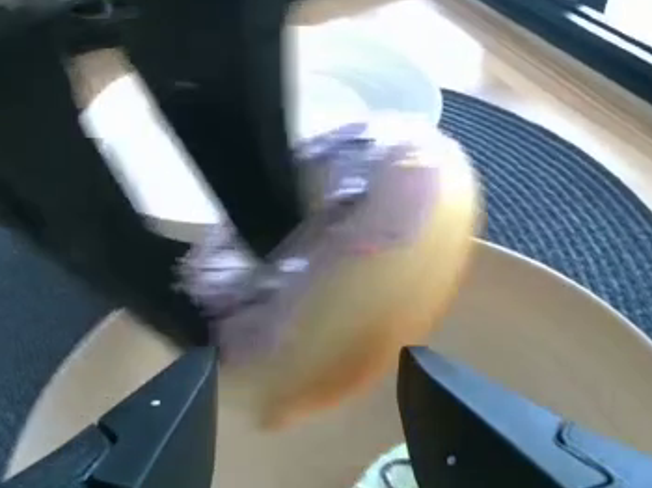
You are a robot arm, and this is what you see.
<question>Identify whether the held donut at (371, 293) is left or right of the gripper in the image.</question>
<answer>Looks like right.</answer>
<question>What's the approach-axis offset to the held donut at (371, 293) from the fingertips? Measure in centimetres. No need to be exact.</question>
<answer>1 centimetre along the approach axis.</answer>
